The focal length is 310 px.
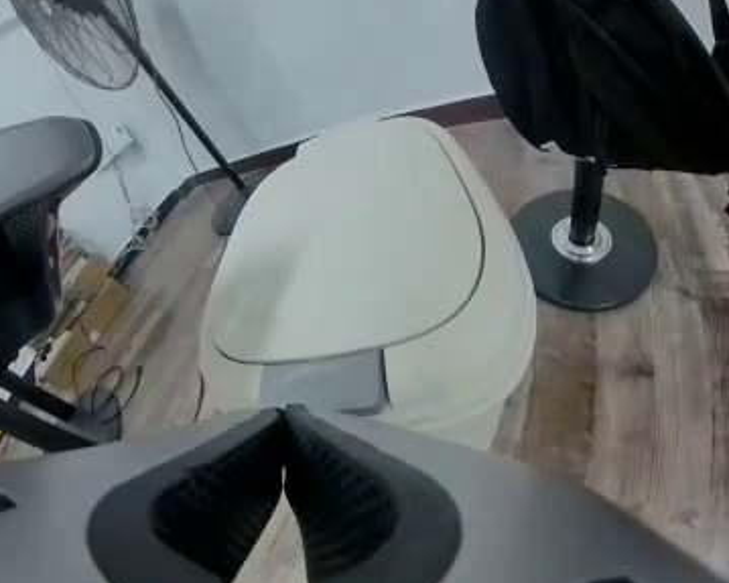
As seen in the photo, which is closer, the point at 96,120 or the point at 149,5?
the point at 149,5

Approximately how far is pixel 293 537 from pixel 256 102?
4.789 feet

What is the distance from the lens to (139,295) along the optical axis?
122.4cm

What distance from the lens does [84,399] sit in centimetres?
88.4

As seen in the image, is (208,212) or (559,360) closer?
(559,360)

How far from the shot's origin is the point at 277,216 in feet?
0.845

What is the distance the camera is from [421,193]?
0.700ft

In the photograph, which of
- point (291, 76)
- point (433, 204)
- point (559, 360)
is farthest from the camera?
point (291, 76)

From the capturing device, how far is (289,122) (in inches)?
46.71

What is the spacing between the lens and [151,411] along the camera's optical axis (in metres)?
0.751

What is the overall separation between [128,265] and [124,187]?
49.1cm

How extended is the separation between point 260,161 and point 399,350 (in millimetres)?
1534

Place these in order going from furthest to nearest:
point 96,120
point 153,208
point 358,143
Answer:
1. point 153,208
2. point 96,120
3. point 358,143

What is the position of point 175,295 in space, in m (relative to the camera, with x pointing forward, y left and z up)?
(1.083, 0.747, -0.031)

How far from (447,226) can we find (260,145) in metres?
1.438

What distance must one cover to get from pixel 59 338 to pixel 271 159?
4.504ft

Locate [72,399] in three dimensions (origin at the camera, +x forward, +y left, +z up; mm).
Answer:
(915, 1193, -512)

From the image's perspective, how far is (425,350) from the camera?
0.482ft

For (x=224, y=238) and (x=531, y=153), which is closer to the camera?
(x=531, y=153)

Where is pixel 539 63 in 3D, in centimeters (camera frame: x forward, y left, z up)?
(25.2, -18.6, 21.2)

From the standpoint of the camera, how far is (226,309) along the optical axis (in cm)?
20.7

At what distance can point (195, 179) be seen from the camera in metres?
1.745

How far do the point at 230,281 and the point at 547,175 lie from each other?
818mm
